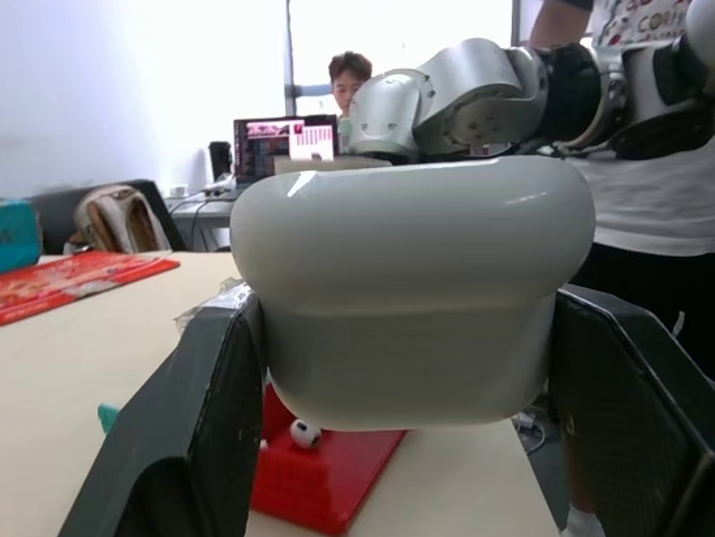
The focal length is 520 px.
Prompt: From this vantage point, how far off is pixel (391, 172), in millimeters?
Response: About 81 mm

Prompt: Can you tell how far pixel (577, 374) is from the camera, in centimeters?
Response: About 8 cm

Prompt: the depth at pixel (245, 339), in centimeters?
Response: About 8 cm

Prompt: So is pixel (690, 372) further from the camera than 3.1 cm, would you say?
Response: Yes

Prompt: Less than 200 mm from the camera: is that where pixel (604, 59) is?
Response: No

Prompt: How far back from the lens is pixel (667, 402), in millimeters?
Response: About 62 mm

